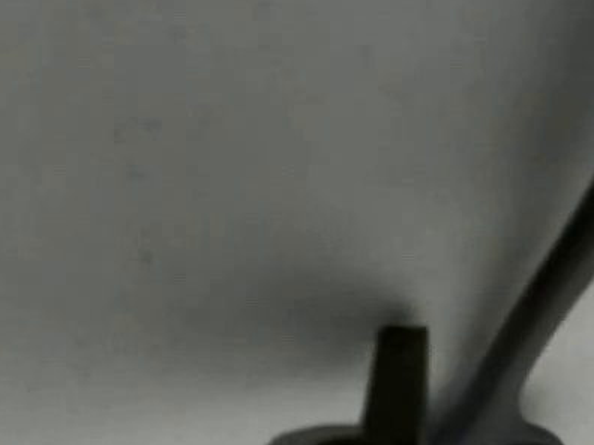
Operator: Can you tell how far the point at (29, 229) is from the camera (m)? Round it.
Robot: 0.11 m.
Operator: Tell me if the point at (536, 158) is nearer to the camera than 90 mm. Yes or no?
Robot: No.
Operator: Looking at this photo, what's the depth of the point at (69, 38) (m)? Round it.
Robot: 0.10 m.
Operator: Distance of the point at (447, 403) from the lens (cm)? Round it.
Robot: 18 cm.
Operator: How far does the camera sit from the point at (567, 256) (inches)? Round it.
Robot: 6 in.
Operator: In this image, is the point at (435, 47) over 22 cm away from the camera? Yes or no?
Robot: No.
